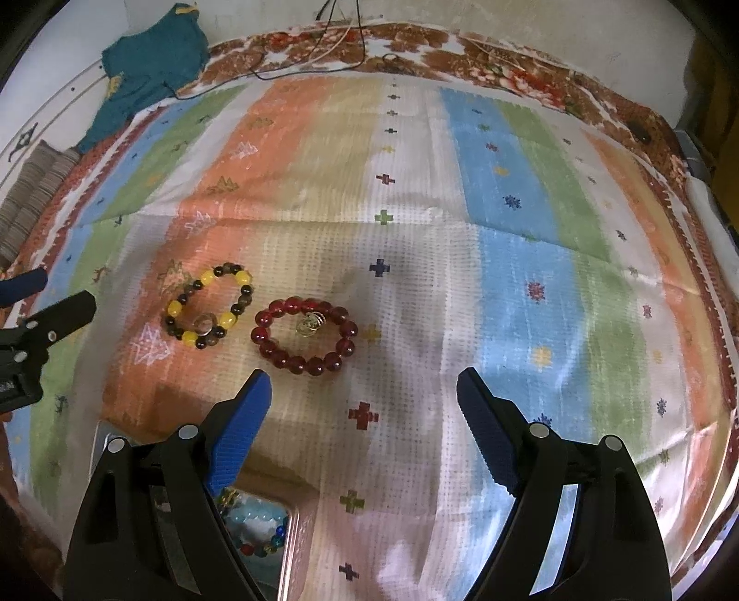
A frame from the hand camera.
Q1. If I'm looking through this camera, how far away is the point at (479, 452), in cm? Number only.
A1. 16.6

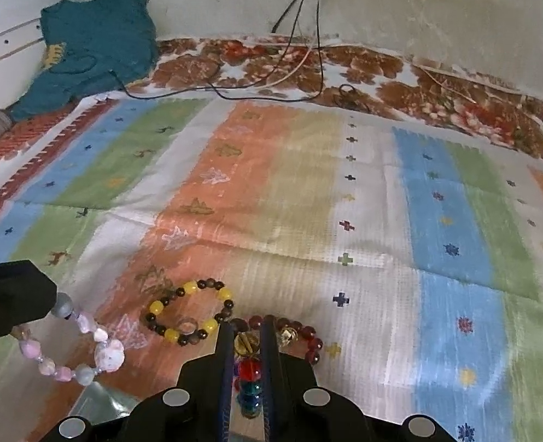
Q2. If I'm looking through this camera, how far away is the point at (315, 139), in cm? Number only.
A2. 57.5

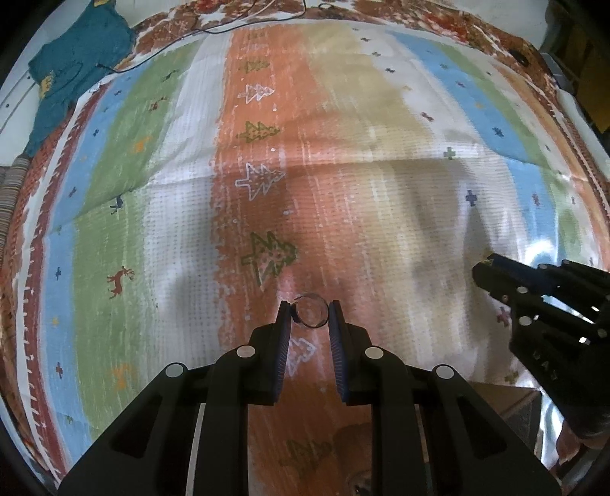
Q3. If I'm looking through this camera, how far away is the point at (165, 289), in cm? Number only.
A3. 15.4

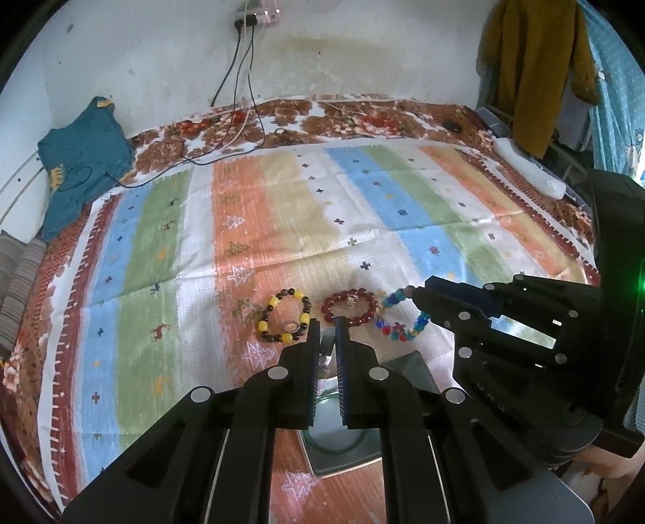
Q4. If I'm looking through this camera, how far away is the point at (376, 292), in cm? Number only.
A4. 36.4

